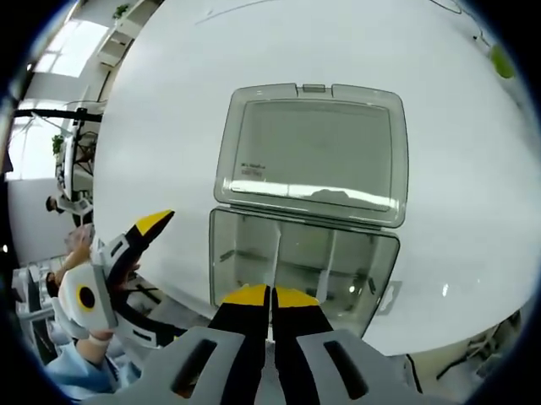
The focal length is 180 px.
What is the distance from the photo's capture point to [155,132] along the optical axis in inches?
9.36

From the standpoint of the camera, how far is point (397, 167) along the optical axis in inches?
4.43

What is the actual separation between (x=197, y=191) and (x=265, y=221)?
0.324 ft

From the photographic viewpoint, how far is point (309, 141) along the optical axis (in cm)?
14.1

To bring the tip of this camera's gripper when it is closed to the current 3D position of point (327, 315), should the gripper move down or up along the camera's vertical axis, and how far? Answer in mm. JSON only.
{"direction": "down", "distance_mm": 64}

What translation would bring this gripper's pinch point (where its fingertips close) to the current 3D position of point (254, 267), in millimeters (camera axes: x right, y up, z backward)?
(-23, -9, -69)

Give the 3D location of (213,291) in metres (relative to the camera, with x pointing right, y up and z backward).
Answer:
(-0.060, -0.089, -0.164)

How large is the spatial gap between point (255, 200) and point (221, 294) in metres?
0.112

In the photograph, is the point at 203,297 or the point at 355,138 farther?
the point at 203,297

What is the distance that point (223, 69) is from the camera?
0.618 ft

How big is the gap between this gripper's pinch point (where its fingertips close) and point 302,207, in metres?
0.067

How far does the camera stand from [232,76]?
0.185m

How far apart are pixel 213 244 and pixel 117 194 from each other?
340 millimetres

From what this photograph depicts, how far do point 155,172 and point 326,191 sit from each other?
25.8 cm

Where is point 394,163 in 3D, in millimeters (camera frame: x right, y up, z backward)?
(98, 34, -115)

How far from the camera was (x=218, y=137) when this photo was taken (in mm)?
197

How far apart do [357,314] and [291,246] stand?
4.55 inches

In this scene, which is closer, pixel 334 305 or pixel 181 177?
pixel 334 305

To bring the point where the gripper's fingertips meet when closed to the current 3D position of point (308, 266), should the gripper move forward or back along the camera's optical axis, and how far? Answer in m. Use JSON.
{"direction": "forward", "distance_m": 0.049}

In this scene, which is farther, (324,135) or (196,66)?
(196,66)

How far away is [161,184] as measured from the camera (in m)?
0.237

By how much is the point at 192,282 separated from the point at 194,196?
13.1 cm

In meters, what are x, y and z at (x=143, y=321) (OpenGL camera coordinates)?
(-0.147, -0.133, -0.133)

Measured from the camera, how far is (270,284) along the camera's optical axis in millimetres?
191

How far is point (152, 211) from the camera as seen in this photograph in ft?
0.823
